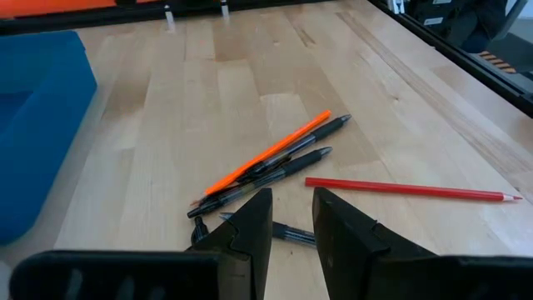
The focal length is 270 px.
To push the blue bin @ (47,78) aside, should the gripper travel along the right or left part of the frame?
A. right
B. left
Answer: B. left
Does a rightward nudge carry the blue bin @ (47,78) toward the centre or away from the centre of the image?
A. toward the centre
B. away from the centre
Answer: A. toward the centre
